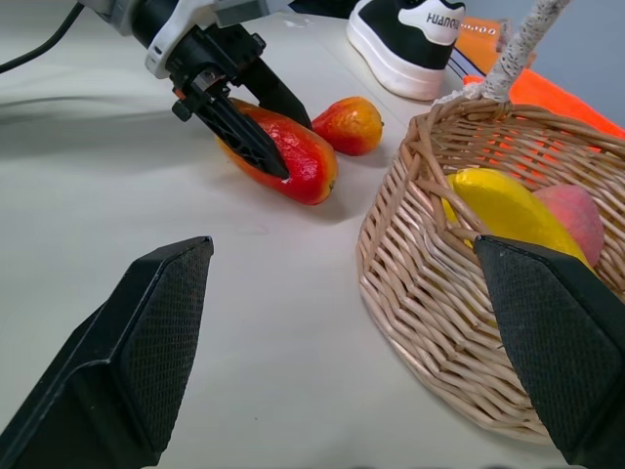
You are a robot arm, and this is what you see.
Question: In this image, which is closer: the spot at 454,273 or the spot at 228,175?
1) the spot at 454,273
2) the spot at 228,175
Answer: 1) the spot at 454,273

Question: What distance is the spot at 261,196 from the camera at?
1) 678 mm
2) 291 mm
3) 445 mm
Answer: 2) 291 mm

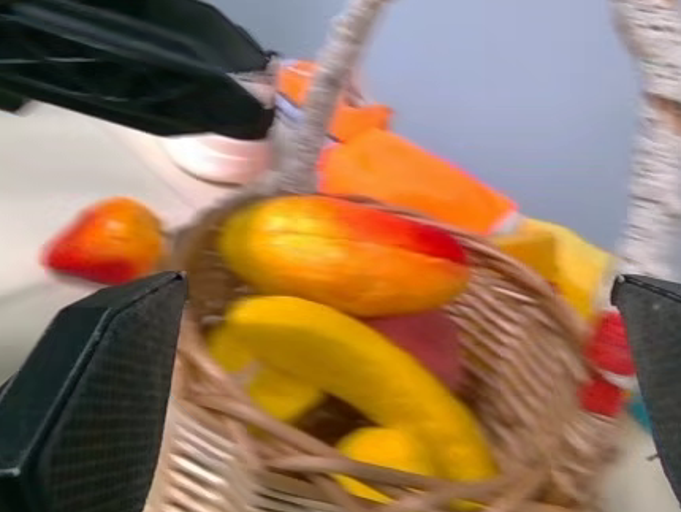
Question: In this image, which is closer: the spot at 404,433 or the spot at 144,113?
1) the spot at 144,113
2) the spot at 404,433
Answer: 1) the spot at 144,113

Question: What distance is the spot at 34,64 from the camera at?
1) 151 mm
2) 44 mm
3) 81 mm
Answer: 1) 151 mm

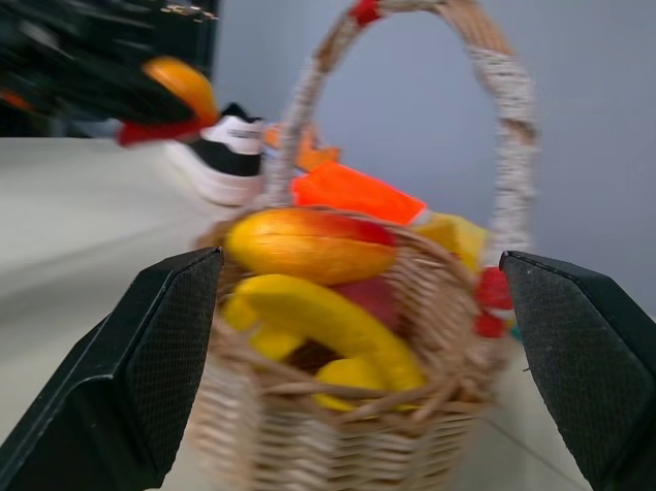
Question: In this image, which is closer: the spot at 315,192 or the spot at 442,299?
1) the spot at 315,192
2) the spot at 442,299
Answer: 2) the spot at 442,299

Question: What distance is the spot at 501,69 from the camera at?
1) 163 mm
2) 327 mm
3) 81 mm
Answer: 1) 163 mm

